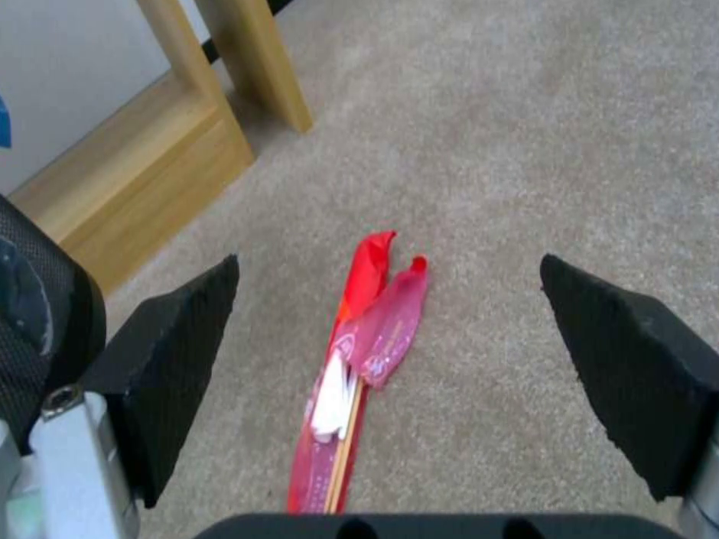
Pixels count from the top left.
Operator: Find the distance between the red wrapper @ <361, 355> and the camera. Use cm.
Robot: 33.6
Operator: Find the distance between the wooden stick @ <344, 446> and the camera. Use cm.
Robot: 31.9
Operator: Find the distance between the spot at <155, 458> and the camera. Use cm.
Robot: 7.8
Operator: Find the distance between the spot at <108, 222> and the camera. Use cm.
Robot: 56.9
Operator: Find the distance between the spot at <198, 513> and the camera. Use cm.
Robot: 36.0
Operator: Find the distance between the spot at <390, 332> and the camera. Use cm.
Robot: 34.4
